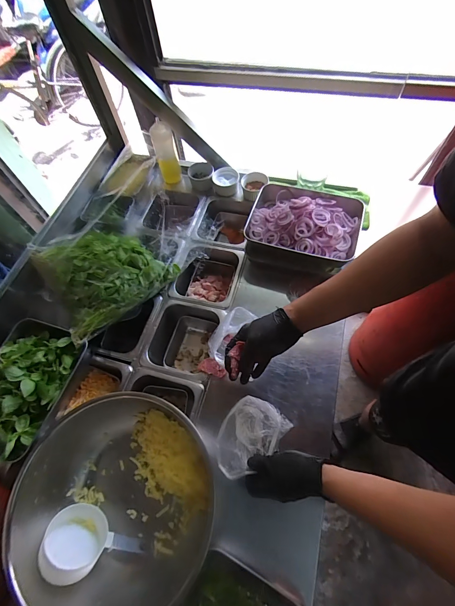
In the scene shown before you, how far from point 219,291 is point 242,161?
1.286 meters

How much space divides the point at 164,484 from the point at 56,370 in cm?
31.6

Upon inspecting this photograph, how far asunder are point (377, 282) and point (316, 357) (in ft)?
0.780

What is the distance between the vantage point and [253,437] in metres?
0.539

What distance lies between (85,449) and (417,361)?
70.6 cm

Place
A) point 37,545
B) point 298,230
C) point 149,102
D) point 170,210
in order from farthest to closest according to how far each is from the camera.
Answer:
1. point 170,210
2. point 149,102
3. point 298,230
4. point 37,545

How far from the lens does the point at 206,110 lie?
1357 mm

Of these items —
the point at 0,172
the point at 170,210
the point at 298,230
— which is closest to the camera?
the point at 298,230

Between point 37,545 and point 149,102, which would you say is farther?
point 149,102

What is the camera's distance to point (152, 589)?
0.438 m

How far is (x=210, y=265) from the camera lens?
79.5cm

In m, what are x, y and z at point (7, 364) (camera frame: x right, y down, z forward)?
(-0.444, 0.125, 0.596)

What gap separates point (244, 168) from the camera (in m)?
1.845

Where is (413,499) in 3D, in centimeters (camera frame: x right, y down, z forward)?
(22.0, 23.3, 34.9)

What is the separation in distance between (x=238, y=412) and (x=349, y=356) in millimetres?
980

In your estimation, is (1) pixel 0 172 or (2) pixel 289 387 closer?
(2) pixel 289 387

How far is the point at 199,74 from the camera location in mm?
734

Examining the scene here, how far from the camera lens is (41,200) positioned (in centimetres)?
164.6

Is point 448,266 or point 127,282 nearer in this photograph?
point 448,266

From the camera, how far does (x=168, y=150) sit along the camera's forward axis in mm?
833

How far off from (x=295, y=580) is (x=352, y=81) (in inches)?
39.36

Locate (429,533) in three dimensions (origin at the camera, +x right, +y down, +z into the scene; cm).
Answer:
(21.4, 24.4, 31.2)

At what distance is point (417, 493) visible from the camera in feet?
1.174
